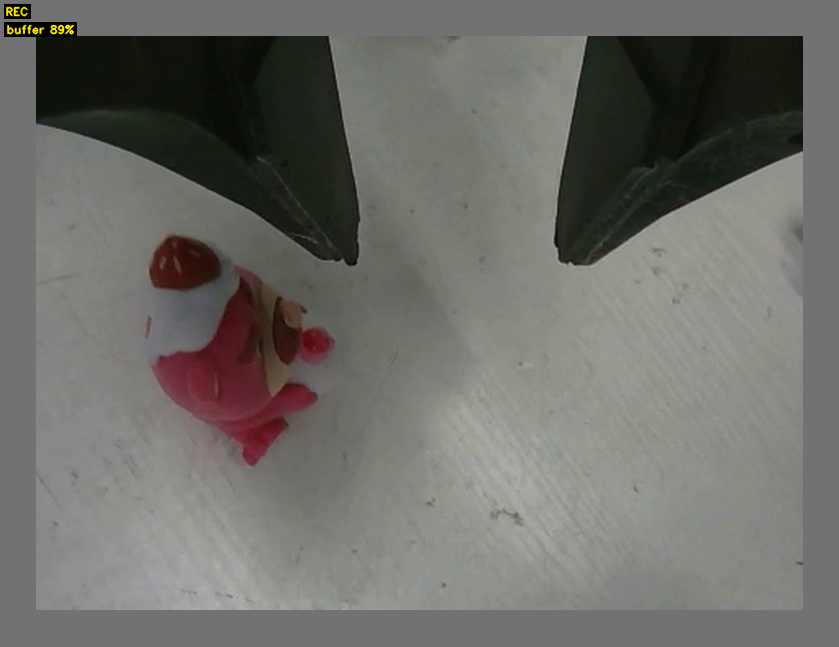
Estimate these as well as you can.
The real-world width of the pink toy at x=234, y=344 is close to 3.2 cm.
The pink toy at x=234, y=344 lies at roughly 13.5 cm from the camera.
